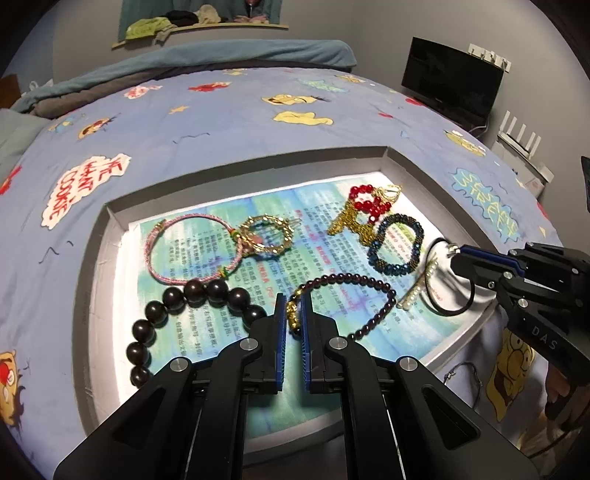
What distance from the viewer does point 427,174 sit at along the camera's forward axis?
190 millimetres

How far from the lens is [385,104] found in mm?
515

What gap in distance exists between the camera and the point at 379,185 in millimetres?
226

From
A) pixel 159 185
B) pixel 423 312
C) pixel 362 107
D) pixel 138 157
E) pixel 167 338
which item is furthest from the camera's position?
pixel 362 107

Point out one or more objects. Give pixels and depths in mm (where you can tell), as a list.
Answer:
- small dark-bead bracelet (354, 281)
- blue cartoon-print cover (229, 122): 315 mm
- shallow grey tray (111, 222): 147 mm
- pink bangle (192, 251)
- big black-bead bracelet (184, 299)

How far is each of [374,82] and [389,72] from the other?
40.20 inches

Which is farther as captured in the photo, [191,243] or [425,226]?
[425,226]

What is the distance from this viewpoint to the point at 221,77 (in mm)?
607

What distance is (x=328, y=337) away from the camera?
0.276 ft

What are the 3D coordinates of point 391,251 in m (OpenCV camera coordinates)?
(0.078, 0.006, 0.171)

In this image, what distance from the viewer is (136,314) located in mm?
119

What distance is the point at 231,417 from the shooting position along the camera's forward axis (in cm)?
4.3

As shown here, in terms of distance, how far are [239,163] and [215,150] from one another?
0.102 metres

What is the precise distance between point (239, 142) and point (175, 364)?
0.272m

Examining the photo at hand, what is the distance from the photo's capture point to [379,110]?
45.9 cm

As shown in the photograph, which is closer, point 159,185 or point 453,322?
point 453,322

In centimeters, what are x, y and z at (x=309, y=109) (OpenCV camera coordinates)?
(2.9, -26.1, 38.6)

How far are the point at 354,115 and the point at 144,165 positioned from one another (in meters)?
0.383
